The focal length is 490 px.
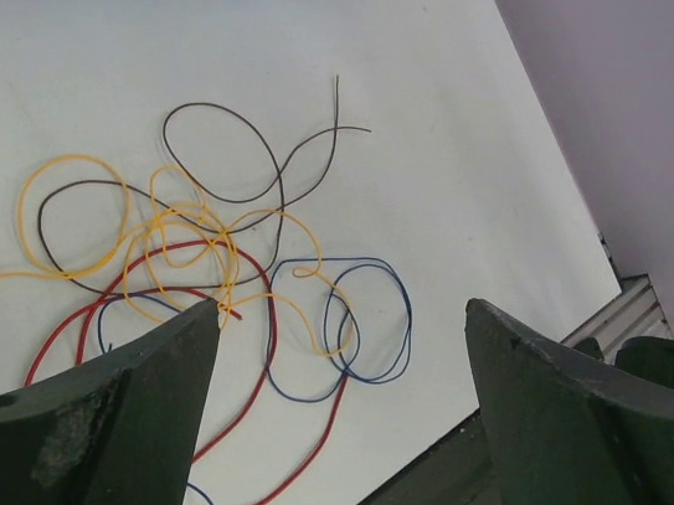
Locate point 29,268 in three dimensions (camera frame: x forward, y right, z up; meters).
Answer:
(0.324, -0.205, -0.011)

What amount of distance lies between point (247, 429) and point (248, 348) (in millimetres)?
62

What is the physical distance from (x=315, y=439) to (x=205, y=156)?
0.254m

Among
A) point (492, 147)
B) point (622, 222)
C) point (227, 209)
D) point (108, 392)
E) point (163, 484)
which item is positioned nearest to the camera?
point (108, 392)

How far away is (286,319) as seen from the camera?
16.26 inches

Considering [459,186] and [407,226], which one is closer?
[407,226]

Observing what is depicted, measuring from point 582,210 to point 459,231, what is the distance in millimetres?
275

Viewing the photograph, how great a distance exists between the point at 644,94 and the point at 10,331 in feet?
2.630

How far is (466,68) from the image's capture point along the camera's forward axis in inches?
25.47

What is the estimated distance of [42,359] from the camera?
1.032 feet

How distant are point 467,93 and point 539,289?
0.271 metres

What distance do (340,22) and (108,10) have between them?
246 mm

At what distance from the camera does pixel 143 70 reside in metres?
0.403

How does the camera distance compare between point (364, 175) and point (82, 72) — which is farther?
point (364, 175)

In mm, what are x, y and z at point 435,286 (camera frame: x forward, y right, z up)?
(513, 104, -35)

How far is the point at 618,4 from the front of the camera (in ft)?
2.215

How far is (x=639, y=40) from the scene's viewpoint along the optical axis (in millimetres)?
669

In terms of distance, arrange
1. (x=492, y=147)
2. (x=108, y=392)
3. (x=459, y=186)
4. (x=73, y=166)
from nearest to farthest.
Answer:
(x=108, y=392)
(x=73, y=166)
(x=459, y=186)
(x=492, y=147)

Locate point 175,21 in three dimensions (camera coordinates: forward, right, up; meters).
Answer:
(0.431, -0.144, 0.206)

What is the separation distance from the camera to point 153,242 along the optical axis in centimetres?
37.1

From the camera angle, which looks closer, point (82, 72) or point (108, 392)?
point (108, 392)

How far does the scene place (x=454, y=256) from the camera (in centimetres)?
54.1

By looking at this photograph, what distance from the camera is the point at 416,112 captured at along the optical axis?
0.569 metres
